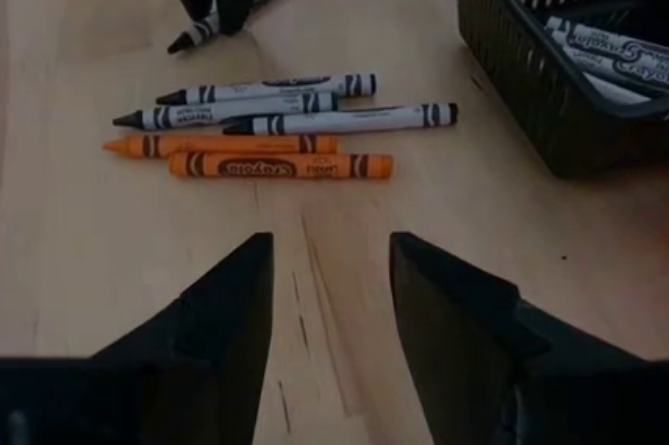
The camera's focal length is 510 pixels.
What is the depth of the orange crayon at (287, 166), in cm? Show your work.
Real size ≈ 8.3 cm
Opposite edges: (169, 165), (393, 167)
Apparent size = √((393 - 169)² + (167 - 165)²) = 224 px
Distance = focal length · real size / apparent size = 510 · 8.3 / 224 = 18.9 cm
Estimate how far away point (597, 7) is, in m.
0.230
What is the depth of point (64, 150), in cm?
20.6
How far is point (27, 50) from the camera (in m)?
0.246
